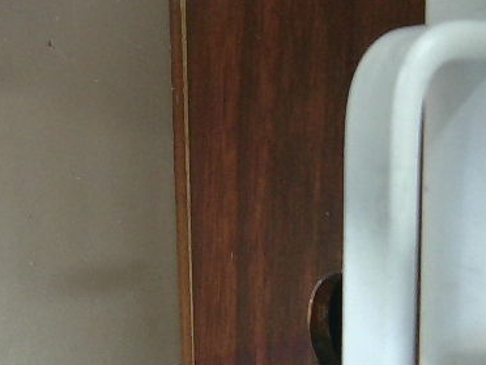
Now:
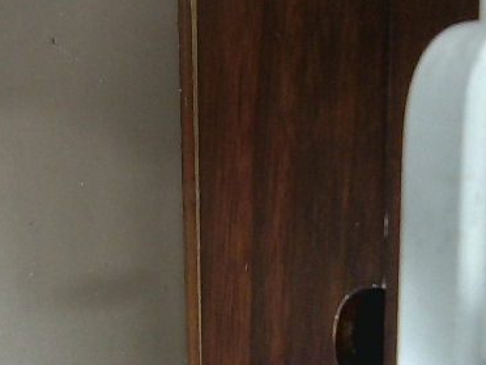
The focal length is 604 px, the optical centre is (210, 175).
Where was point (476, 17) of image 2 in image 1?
[422, 22]
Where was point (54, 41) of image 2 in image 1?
[51, 43]
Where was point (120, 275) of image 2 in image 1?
[116, 264]
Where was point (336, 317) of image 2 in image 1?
[310, 301]
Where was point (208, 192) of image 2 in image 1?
[198, 186]
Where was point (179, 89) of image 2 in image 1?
[171, 88]
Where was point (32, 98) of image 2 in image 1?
[30, 98]
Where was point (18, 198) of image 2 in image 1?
[18, 191]
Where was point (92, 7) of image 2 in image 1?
[87, 11]
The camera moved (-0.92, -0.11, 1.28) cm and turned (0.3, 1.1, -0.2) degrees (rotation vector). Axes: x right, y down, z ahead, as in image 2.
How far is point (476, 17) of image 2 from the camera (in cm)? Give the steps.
Match in image 1: (422, 22)
Lens distortion: small
Corrected for the turn = (422, 22) rotated by (-0.3, -1.1, 0.2) degrees = (409, 27)
Disparity in x = 409 - 476 = -67 px
Pixels from centre = 409 - 210 = 199 px
Depth = (focal length · move right - pixels from centre · move ahead) / disparity = (604 · (-0.92) - 199 · 1.28) / (-67) = (-555.68 - 254.72) / (-67) = -810.4 / (-67) = 12.1 cm
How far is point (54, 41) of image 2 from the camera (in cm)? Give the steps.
Match in image 1: (51, 43)
Lens distortion: small
Corrected for the turn = (51, 43) rotated by (-0.3, -1.1, 0.2) degrees = (39, 45)
Disparity in x = 39 - 54 = -15 px
Pixels from centre = 39 - 210 = -171 px
Depth = (focal length · move right - pixels from centre · move ahead) / disparity = (604 · (-0.92) - (-171) · 1.28) / (-15) = (-555.68 - (-218.88)) / (-15) = -336.8 / (-15) = 22.5 cm
